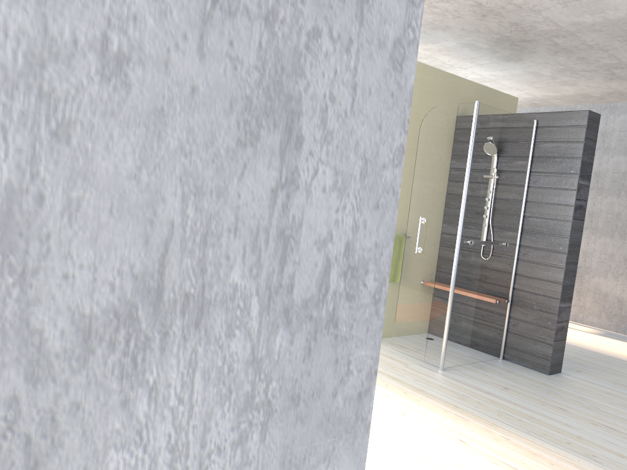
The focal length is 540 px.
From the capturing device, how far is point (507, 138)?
434cm

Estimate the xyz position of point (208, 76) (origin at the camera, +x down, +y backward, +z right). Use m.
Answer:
(-0.06, -0.21, -0.04)

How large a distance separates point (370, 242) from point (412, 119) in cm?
477

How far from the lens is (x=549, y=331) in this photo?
443 cm

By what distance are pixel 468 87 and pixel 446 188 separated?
5.15 feet

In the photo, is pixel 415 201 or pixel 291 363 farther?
pixel 415 201

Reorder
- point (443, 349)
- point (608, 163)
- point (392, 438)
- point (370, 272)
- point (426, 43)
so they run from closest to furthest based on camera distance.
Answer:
point (370, 272) < point (392, 438) < point (443, 349) < point (426, 43) < point (608, 163)

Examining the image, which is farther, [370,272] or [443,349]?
[443,349]

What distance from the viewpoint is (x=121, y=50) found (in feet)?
0.63

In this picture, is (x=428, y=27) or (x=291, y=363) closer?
(x=291, y=363)

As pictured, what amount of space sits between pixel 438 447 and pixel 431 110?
2630 mm

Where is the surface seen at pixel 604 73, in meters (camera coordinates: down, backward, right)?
(-1.61, -5.43, 2.91)

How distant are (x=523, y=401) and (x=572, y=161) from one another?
6.36 feet

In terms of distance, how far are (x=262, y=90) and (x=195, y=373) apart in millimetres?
122

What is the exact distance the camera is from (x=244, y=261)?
235mm

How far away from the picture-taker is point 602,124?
675 cm

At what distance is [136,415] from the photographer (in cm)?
21

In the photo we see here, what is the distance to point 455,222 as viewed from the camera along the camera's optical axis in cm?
416

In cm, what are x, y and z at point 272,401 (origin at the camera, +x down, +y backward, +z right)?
(8, -25, -2)

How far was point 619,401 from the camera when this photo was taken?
3.96 m

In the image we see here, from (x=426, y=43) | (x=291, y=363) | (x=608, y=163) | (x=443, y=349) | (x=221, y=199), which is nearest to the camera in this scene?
(x=221, y=199)

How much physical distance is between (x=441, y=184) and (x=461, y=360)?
55.9 inches

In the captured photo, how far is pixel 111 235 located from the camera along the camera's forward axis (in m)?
0.20
